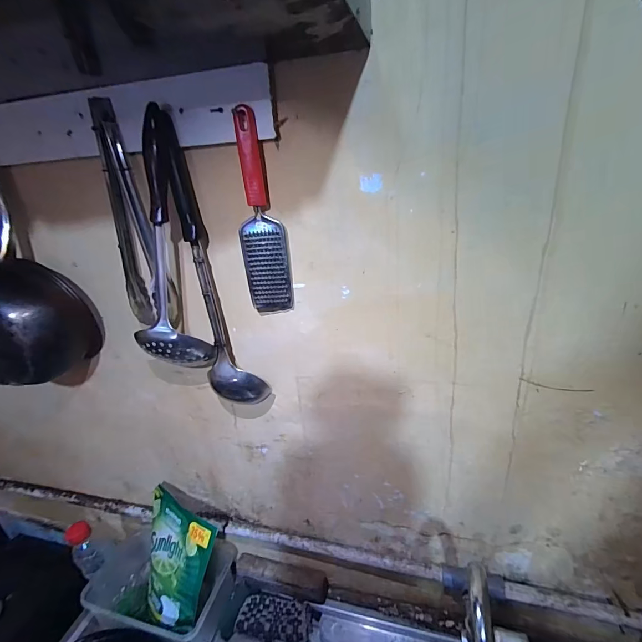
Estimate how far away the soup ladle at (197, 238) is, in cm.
46.6
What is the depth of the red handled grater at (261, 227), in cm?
42.7
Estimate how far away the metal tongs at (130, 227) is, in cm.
46.7
